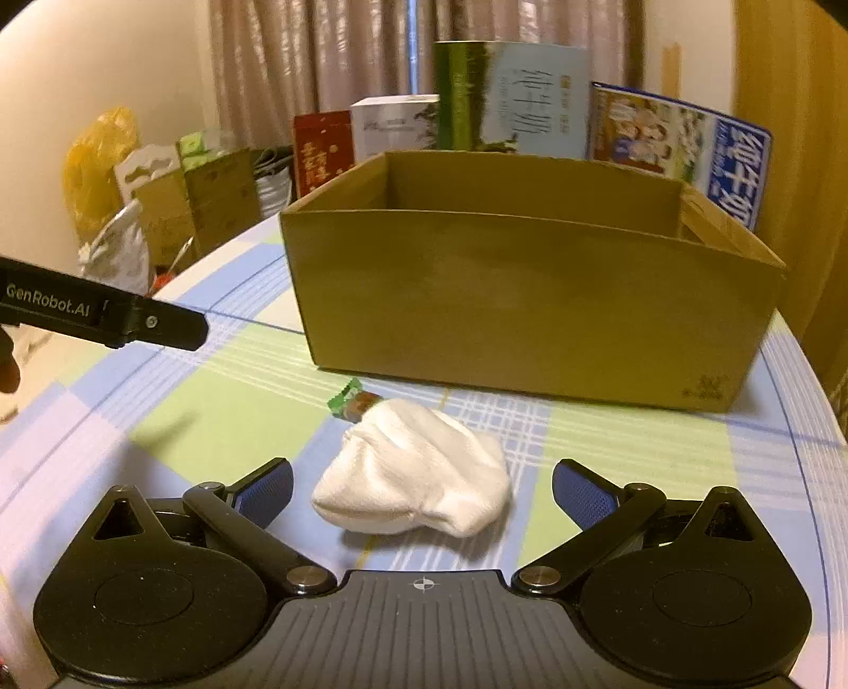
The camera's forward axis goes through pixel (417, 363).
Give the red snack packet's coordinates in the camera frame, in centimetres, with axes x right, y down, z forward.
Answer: [-16.1, -37.1, 54.4]
